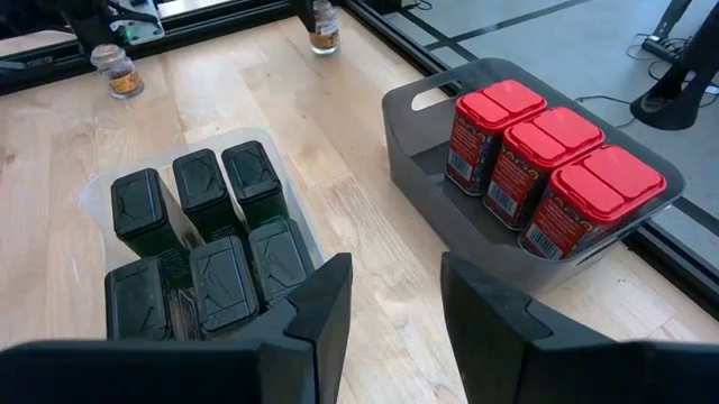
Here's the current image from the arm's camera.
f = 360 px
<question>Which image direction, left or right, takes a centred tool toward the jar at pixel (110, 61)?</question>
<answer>left</answer>
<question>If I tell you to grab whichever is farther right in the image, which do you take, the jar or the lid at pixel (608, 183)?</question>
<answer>the lid</answer>
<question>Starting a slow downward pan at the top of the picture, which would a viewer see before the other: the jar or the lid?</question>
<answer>the jar</answer>
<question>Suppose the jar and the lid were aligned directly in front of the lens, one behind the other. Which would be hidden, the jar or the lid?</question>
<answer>the jar</answer>
